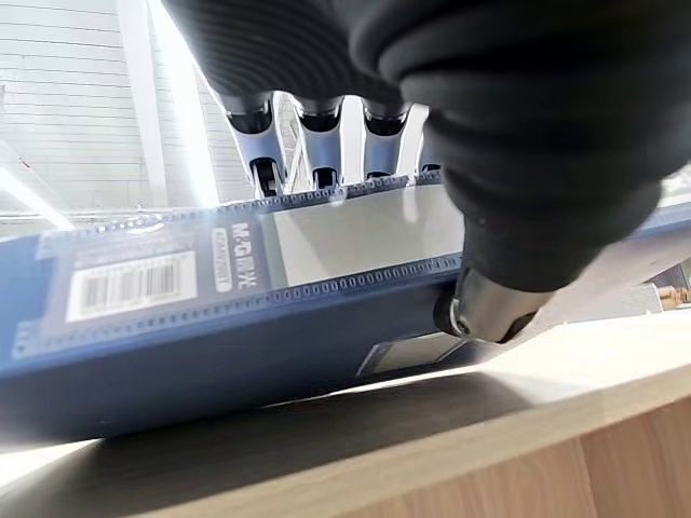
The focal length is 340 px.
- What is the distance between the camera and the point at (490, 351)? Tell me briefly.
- It's roughly 18.4 cm from the lens.
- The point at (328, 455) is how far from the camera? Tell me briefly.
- Roughly 8.0 cm.
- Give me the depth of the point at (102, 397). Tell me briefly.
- Maybe 10.2 cm.
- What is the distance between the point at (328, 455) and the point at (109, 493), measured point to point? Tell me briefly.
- It's about 5.4 cm.
